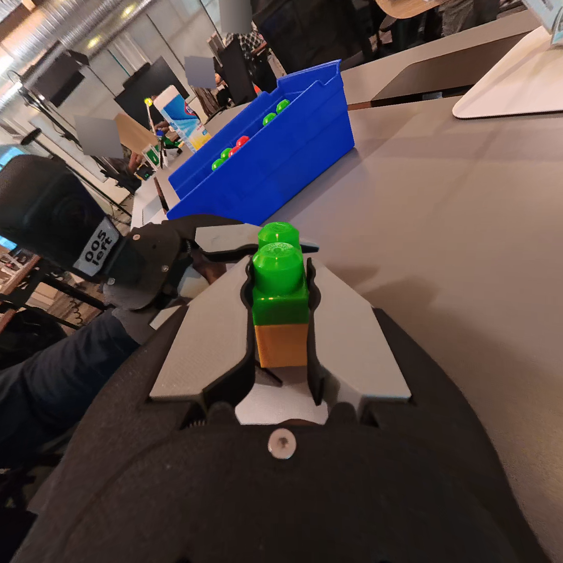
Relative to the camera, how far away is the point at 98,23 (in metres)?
4.256

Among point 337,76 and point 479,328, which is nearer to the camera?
point 479,328

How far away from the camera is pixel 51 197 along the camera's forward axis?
0.391 ft

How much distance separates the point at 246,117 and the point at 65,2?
20.148 feet

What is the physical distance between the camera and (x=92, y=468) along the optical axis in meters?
0.049

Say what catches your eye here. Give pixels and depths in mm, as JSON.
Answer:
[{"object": "green plastic two-stud block", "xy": [278, 292], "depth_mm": 122}]

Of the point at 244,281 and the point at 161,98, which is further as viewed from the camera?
the point at 161,98

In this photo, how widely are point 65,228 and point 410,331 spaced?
8.79 inches

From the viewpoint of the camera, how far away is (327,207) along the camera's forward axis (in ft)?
0.981

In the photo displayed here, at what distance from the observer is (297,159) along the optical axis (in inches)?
12.82

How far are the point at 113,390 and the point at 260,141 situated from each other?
30.5cm

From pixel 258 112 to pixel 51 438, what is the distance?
0.598 metres

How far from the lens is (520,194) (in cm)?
17.7

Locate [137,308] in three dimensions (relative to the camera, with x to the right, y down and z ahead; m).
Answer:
(-0.105, 0.020, 0.172)

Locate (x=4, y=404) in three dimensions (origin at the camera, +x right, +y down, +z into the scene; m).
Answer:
(-0.323, 0.144, 0.276)

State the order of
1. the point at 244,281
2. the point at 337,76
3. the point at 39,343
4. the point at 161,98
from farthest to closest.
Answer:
the point at 39,343
the point at 161,98
the point at 337,76
the point at 244,281

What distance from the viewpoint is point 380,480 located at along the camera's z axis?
4.5 cm

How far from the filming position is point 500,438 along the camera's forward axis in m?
0.114
